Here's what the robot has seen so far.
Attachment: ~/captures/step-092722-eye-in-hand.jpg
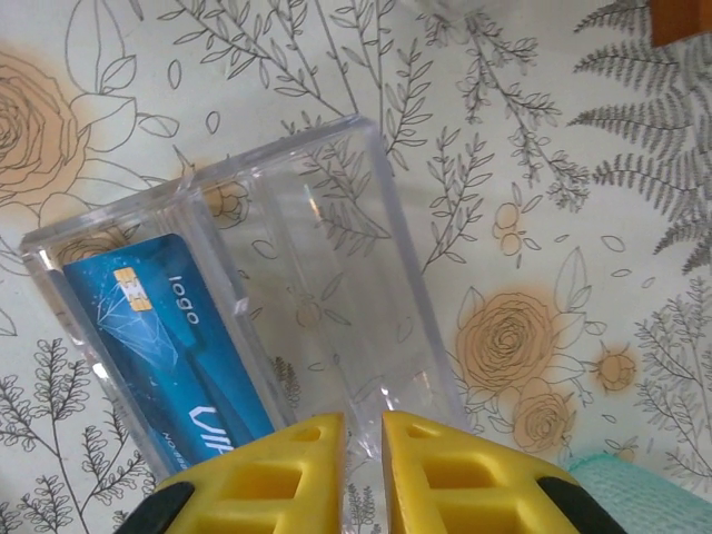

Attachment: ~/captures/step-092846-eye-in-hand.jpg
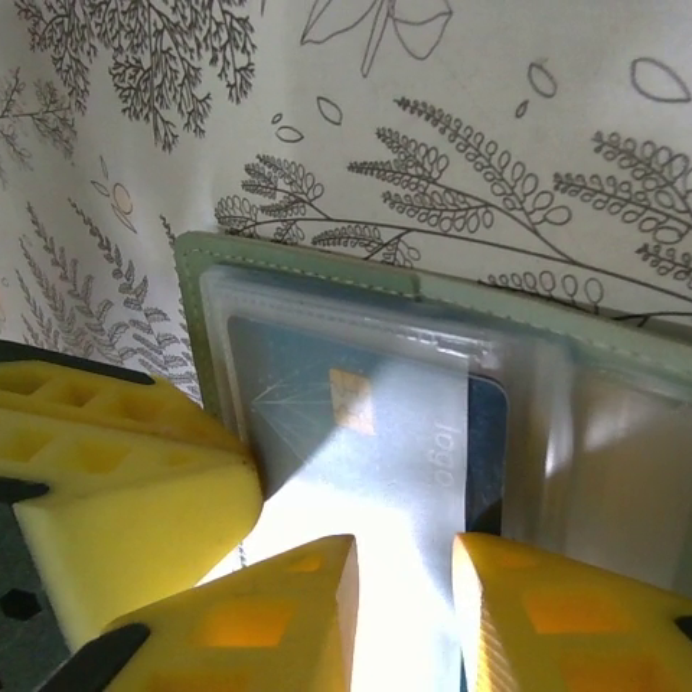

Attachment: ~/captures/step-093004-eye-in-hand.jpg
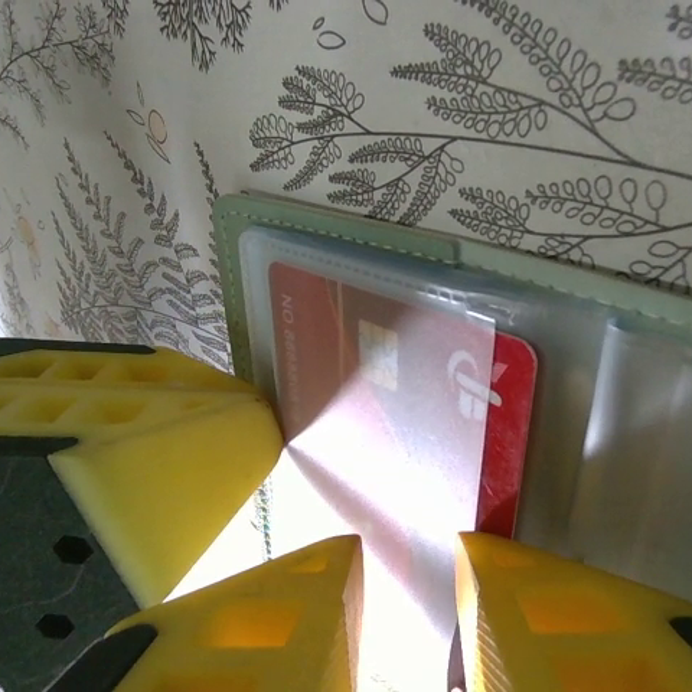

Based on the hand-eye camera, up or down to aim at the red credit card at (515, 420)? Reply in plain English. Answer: In the camera picture, the vertical way to aim at the red credit card at (515, 420) is up.
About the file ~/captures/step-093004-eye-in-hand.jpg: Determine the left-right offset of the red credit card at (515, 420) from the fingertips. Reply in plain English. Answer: The off-center distance of the red credit card at (515, 420) from the gripper centerline is 0.015 metres to the right.
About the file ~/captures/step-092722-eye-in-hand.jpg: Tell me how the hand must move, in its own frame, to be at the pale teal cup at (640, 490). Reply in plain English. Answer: The fingertips will meet the pale teal cup at (640, 490) after a gripper-frame move of 0.102 metres to the right, 0.068 metres down and 0.037 metres forward.
